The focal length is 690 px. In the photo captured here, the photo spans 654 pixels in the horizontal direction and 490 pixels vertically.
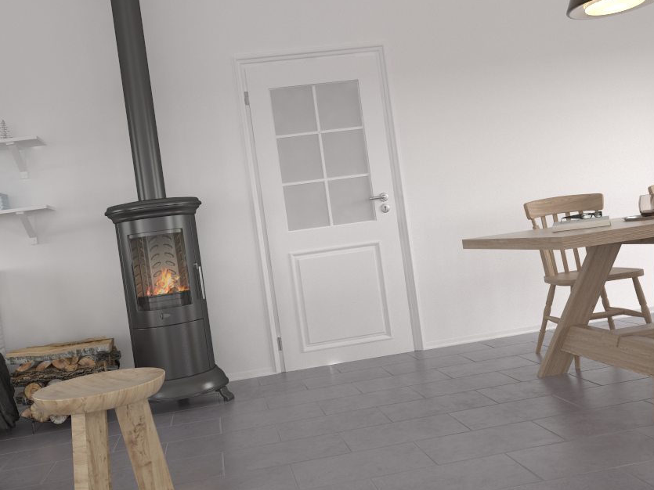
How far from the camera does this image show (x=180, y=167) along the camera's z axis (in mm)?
4426

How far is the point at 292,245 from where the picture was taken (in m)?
4.55

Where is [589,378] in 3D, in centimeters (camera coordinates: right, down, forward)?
(128, 65, 342)

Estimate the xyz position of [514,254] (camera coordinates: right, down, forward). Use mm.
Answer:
(1290, 62, 4810)

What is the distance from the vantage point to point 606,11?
3178 mm

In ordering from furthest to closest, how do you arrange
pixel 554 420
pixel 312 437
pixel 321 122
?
pixel 321 122, pixel 312 437, pixel 554 420

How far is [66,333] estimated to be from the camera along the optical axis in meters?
4.31

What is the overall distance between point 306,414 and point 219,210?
5.27 ft

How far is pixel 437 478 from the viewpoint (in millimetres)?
2364

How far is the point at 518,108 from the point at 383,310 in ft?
5.49

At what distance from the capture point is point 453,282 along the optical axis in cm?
473

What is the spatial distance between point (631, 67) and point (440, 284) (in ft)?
6.76

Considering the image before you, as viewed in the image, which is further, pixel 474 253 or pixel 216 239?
pixel 474 253

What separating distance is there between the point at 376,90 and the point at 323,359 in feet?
5.99

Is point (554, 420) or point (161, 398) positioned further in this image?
point (161, 398)

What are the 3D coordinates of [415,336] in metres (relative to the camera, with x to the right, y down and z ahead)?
(0.60, 0.62, 4.71)

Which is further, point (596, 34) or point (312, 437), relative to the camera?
point (596, 34)

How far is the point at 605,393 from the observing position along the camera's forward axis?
3132 millimetres

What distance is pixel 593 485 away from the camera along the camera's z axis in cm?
215

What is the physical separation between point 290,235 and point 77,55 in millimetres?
1752

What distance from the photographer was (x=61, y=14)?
430 centimetres

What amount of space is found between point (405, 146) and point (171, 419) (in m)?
2.32

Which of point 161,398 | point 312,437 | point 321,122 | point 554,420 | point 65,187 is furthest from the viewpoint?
point 321,122
